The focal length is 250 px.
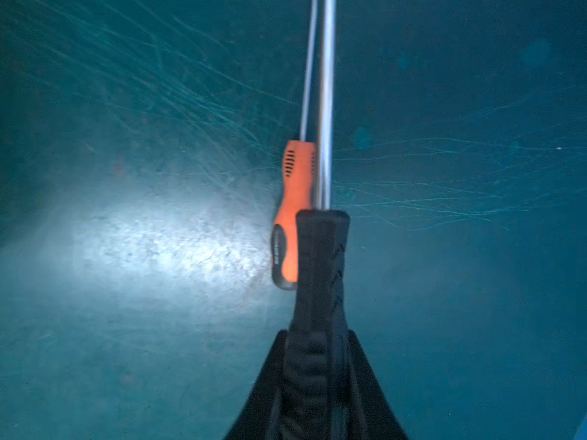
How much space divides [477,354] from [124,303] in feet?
0.946

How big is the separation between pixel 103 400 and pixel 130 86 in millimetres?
204

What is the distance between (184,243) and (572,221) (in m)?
0.292

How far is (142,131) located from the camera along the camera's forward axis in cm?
13.6

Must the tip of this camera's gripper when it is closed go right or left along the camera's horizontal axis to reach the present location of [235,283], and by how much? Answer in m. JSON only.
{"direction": "left", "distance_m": 0.045}

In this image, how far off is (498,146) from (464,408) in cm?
23.7

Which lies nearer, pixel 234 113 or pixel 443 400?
pixel 234 113

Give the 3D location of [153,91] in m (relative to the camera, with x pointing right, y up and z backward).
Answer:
(-0.073, 0.063, -0.131)

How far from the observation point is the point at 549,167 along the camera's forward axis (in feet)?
0.552

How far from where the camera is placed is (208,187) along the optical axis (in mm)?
149

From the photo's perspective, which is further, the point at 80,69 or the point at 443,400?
the point at 443,400

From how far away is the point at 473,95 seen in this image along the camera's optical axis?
0.147 meters

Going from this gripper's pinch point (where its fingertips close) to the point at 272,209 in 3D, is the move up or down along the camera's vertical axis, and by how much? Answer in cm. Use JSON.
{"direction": "up", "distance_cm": 5.4}

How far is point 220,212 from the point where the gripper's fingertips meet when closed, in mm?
93

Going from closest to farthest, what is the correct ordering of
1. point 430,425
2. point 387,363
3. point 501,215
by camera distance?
1. point 501,215
2. point 387,363
3. point 430,425

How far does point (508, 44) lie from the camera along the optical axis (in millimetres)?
140

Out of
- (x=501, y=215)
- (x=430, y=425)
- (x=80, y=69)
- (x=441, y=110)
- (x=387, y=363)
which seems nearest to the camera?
(x=80, y=69)

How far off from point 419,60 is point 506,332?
0.230 m

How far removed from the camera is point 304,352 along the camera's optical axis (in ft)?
0.210

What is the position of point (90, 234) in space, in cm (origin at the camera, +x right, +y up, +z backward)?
(-12.0, -0.8, -15.1)

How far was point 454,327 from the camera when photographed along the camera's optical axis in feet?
0.676

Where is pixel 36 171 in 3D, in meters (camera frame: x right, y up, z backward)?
(-0.137, 0.024, -0.138)

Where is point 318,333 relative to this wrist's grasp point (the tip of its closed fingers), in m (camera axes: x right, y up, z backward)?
(0.001, 0.021, 0.033)

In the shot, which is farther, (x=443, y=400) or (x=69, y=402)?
(x=443, y=400)

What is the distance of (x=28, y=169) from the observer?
13.7 centimetres

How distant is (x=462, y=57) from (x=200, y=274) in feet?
0.677

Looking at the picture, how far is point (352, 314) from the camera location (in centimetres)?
19.0
